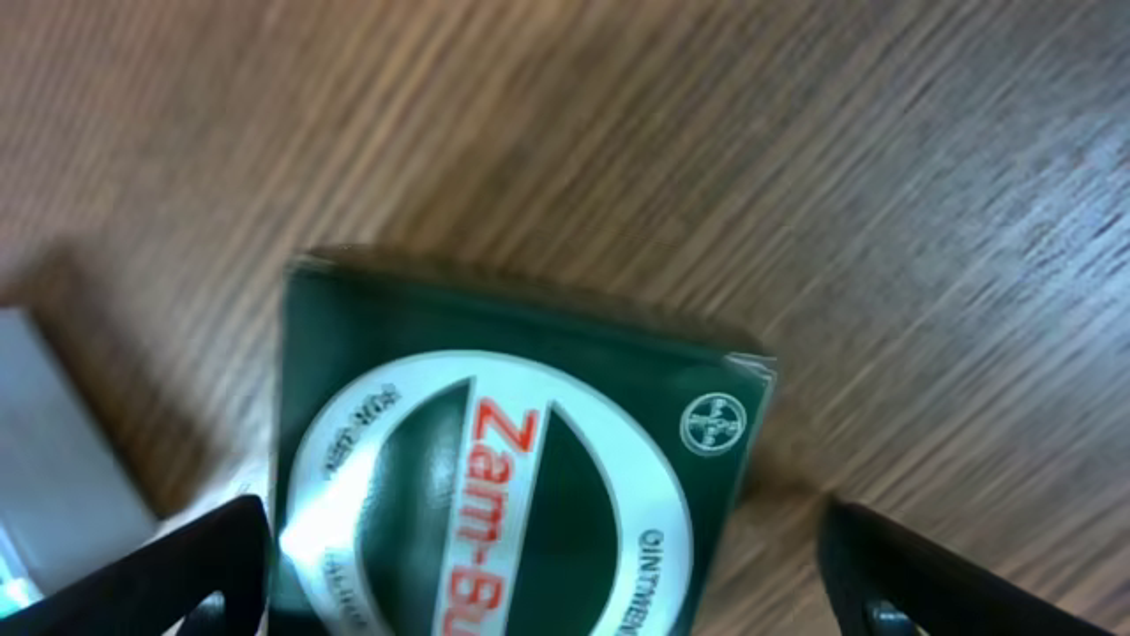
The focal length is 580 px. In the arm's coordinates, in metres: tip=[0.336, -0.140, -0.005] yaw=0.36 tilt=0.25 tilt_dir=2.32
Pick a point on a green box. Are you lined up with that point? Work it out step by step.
Green box: at (511, 469)
Going straight down, the gripper lands at: (558, 526)
Gap right in the picture ≈ -0.003 m
Gap up in the picture ≈ 0.019 m
Picture right, in the arm's axes = (cos(yaw), sin(yaw)) = (cos(0.36), sin(0.36)) = (0.936, 0.352)
Picture up, in the arm's axes = (-sin(yaw), cos(yaw)) = (-0.352, 0.936)
Move = gap right × picture right + gap up × picture up = -0.003 × (0.936, 0.352) + 0.019 × (-0.352, 0.936) = (-0.009, 0.017) m
New position = tip + move = (0.336, -0.140) + (-0.009, 0.017) = (0.327, -0.123) m
Length of the move = √((-0.009)² + 0.017²) = 0.019 m
Lined up (within 0.02 m)? 0.019 < 0.02, so yes
